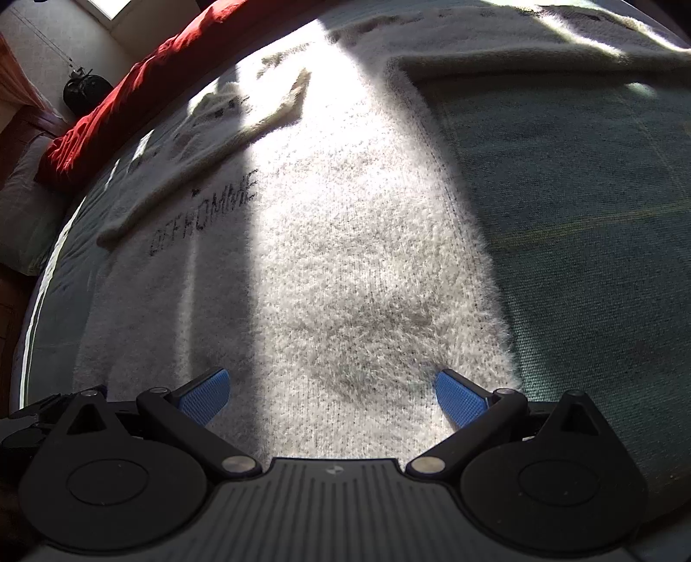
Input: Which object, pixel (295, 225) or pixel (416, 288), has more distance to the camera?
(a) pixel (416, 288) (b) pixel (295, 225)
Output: b
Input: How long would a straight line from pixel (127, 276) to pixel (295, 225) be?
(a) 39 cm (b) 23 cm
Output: b
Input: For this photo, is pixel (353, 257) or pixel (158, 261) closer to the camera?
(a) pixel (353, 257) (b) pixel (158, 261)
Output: a
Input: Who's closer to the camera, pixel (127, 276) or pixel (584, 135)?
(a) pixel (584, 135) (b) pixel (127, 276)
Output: a
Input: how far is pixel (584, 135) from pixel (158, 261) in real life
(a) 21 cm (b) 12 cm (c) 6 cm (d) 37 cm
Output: d
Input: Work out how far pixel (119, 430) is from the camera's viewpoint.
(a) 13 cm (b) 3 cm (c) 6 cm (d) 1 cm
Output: c
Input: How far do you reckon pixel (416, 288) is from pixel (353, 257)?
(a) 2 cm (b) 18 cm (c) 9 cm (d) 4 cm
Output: d
